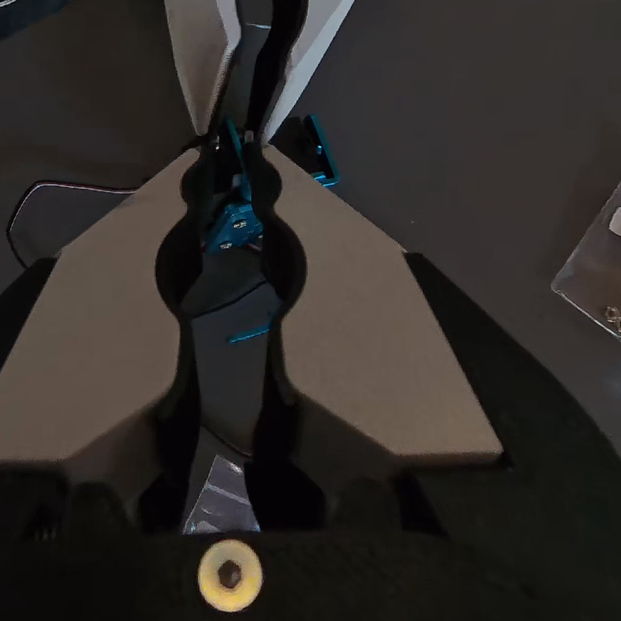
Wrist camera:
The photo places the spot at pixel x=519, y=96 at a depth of 22 cm.
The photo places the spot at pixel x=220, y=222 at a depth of 16 cm.
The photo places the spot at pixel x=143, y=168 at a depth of 19 cm.
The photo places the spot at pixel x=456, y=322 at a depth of 9 cm.
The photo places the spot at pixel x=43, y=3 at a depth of 34 cm.
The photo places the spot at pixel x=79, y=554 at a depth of 6 cm.
